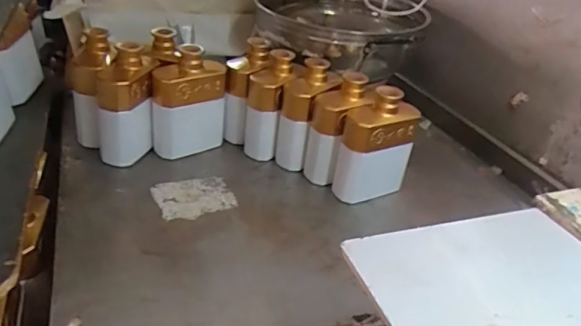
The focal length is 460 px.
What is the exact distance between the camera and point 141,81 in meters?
0.658

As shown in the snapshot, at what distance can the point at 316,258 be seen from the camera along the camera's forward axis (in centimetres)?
55.6

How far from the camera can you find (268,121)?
0.702 meters

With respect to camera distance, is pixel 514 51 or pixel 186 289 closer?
pixel 186 289

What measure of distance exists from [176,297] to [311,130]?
0.294m

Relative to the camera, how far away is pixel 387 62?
0.779 m

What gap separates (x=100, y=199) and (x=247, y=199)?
20.0 cm

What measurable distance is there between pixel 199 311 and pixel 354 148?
28.8 centimetres

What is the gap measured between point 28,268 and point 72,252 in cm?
8.0

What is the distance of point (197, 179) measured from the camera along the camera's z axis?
2.244 feet

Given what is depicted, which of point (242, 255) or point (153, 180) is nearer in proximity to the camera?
point (242, 255)

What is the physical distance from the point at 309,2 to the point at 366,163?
45.5 cm

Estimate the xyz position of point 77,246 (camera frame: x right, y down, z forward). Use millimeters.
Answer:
(-255, 100, 547)

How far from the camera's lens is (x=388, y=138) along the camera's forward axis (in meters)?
0.614

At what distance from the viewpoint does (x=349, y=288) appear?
51.9 centimetres

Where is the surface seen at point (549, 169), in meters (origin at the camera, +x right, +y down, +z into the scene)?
(0.409, 0.011, 0.726)

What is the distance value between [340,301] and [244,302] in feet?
0.347

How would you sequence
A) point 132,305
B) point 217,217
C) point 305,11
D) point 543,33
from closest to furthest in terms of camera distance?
point 132,305
point 217,217
point 543,33
point 305,11

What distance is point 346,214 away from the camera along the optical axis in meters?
0.638

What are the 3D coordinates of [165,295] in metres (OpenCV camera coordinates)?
(-0.136, 0.145, 0.501)

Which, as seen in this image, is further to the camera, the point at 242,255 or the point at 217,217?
the point at 217,217

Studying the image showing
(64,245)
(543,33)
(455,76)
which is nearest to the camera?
(64,245)

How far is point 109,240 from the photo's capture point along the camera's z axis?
0.558 metres
